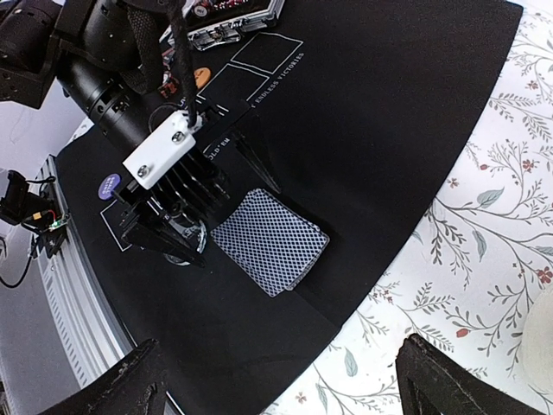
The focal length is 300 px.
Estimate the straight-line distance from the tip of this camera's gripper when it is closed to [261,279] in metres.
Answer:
0.148

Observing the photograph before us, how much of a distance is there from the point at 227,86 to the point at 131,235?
0.275 meters

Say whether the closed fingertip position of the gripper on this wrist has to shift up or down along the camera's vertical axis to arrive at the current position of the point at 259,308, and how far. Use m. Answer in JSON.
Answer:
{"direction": "down", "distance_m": 0.044}

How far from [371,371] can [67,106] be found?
79.8 centimetres

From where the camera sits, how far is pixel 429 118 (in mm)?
268

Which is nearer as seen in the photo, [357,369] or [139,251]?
[357,369]

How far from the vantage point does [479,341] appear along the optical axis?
0.185m

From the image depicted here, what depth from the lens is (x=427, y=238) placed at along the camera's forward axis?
0.767ft

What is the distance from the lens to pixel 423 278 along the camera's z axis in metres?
0.223

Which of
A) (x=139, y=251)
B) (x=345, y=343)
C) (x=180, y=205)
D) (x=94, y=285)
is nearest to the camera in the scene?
(x=180, y=205)

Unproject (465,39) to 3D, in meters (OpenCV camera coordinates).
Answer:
(0.239, -0.212, 0.281)

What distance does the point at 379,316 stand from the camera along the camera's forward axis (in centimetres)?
22.7

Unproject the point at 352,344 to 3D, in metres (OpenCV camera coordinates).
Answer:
(0.064, 0.118, 0.226)

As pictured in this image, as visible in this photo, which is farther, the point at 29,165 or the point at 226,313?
the point at 29,165

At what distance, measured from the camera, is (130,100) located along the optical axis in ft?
0.607

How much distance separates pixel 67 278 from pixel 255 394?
0.374 metres

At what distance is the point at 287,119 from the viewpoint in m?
0.332

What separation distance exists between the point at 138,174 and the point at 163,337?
0.703 ft

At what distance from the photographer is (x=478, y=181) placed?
23.0 centimetres

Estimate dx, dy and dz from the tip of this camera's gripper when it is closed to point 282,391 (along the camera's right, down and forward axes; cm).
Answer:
(0.2, 11.5, 13.7)

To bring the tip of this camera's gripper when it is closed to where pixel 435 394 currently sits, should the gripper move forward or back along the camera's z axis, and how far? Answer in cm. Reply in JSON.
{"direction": "back", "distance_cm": 2.7}

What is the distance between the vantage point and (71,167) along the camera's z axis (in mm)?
471

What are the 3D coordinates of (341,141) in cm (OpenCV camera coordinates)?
(6.6, -6.7, 29.6)

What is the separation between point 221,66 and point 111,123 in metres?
0.284

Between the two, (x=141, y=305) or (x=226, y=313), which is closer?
(x=226, y=313)

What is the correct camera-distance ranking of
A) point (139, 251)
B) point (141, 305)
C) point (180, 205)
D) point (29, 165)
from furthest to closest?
1. point (29, 165)
2. point (139, 251)
3. point (141, 305)
4. point (180, 205)

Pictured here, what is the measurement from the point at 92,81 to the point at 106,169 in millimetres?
308
